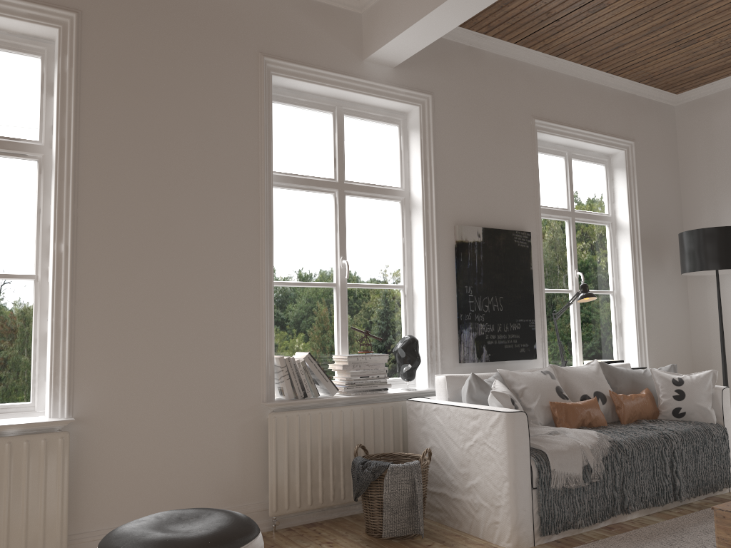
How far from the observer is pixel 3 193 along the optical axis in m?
3.02

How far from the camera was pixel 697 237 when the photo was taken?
477 centimetres

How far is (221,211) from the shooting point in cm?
337

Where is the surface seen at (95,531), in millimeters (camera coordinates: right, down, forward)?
(-1237, 1178, 2897)

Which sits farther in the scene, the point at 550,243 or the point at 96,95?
the point at 550,243

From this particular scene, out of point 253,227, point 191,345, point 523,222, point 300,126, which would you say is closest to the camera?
point 191,345

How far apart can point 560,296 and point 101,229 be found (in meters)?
3.45

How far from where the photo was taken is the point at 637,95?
17.9 ft

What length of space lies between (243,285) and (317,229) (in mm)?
710

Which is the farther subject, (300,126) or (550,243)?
(550,243)

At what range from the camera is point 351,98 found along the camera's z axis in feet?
13.2

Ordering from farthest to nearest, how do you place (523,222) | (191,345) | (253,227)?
(523,222) → (253,227) → (191,345)

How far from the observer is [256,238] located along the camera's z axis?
136 inches

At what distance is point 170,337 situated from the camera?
3.16 metres

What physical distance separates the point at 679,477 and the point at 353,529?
185cm

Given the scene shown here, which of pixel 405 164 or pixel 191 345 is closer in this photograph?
pixel 191 345

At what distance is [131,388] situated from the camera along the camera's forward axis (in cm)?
304

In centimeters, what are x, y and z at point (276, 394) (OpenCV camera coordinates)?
(-50, 68, 359)

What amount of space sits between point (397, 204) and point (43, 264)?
2.18 m

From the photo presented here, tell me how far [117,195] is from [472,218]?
2.29 m

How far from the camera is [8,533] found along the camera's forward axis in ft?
8.71

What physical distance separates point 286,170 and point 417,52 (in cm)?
123

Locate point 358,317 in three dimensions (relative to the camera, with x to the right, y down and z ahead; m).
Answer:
(-0.05, 0.27, 4.00)
